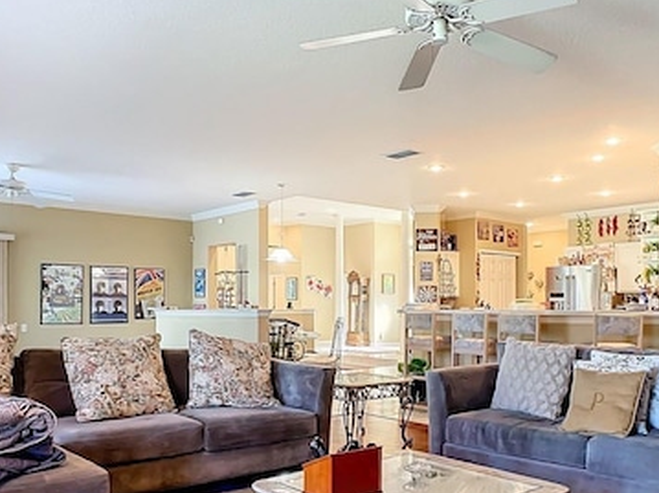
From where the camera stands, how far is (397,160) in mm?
6603

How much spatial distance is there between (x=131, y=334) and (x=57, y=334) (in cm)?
111

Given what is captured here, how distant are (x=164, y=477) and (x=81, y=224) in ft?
22.8

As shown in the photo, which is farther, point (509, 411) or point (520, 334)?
point (520, 334)

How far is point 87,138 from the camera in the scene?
5884 mm

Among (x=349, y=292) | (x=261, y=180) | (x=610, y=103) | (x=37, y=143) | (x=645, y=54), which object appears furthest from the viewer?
(x=349, y=292)

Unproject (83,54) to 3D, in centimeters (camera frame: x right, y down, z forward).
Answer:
(-143, -111, 397)

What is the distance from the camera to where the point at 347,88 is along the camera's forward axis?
4.50 metres

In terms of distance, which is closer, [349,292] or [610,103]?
[610,103]

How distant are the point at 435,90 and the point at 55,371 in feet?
10.2

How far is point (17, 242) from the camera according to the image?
924 centimetres

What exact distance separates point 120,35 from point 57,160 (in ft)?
11.5

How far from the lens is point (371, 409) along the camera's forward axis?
7.11 m

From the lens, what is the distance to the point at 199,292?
1066cm

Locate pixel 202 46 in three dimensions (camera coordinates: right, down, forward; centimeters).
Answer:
(-72, -113, 385)

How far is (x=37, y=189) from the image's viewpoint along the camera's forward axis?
8.43 metres

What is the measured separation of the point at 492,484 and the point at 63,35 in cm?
325

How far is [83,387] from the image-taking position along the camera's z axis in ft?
12.7

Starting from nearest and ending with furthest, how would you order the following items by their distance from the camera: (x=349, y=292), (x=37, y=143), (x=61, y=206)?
(x=37, y=143) < (x=61, y=206) < (x=349, y=292)

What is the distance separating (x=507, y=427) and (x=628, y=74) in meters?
2.41

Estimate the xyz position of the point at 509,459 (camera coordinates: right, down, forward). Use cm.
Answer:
(108, 128, 365)

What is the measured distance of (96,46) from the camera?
12.7ft

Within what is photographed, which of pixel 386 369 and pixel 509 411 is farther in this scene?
pixel 386 369
